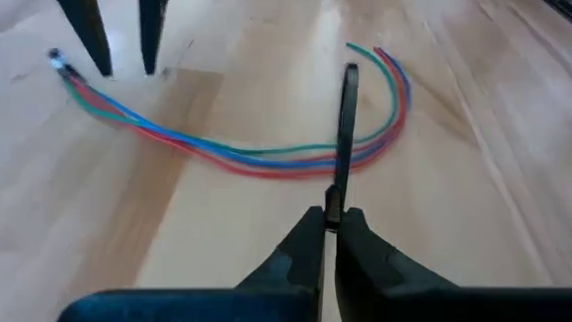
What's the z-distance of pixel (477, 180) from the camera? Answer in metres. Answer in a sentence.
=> Pixel (477, 180) appears at a camera distance of 0.189 metres.
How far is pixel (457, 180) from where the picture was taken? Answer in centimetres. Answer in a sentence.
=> Measured from the camera, pixel (457, 180) is 18.8 centimetres away.
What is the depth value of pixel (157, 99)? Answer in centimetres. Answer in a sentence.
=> Measured from the camera, pixel (157, 99) is 22.1 centimetres away.
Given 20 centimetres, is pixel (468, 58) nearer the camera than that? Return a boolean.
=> False
